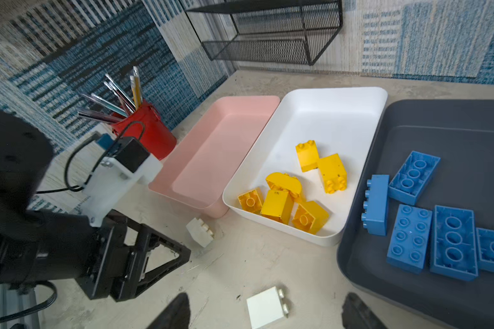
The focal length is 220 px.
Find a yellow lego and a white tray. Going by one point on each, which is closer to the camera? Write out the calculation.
Yellow lego: at (332, 170), depth ~ 29.7 cm
White tray: at (334, 116), depth ~ 40.9 cm
Compare the depths: 29.7 < 40.9
Answer: yellow lego
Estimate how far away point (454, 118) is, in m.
0.300
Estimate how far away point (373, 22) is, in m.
0.405
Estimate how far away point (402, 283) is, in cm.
22.4
